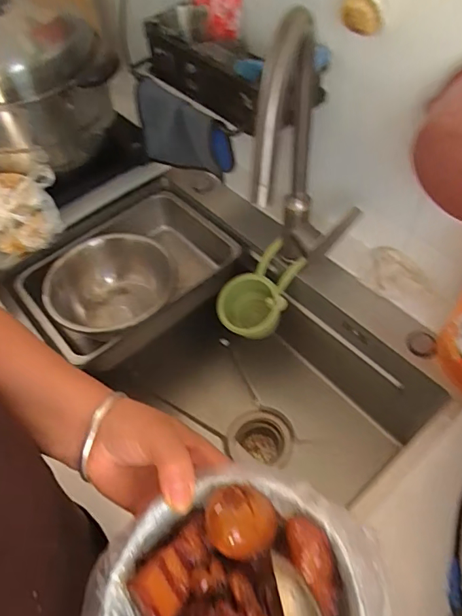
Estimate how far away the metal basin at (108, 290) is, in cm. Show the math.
Endpoints: (42, 283), (175, 283)
Actual size ≈ 23.0 cm
Apparent size = 175 - 42 = 133 px
Focal length ≈ 450 px
Distance from the camera = focal length · actual size / apparent size = 450 · 23.0 / 133 = 77.8 cm
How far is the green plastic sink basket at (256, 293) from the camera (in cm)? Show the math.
Endpoints: (300, 257), (233, 334)
Actual size ≈ 17.3 cm
Apparent size = √((300 - 233)² + (334 - 257)²) = 102 px
Distance from the camera = focal length · actual size / apparent size = 450 · 17.3 / 102 = 76.3 cm
